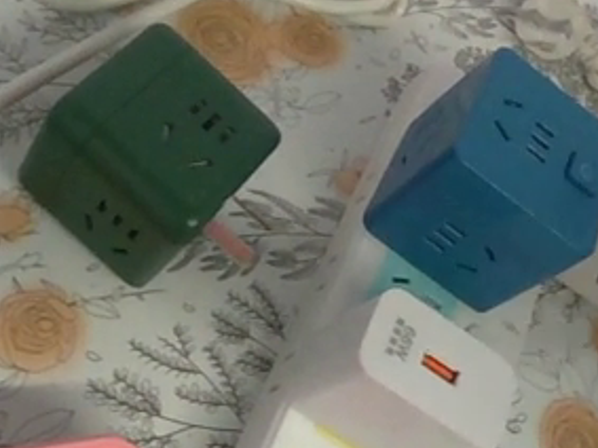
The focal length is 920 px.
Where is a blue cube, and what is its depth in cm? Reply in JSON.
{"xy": [487, 210], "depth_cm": 29.5}
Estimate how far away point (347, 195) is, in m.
0.374
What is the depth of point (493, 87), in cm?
30.9
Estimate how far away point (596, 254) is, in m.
0.378
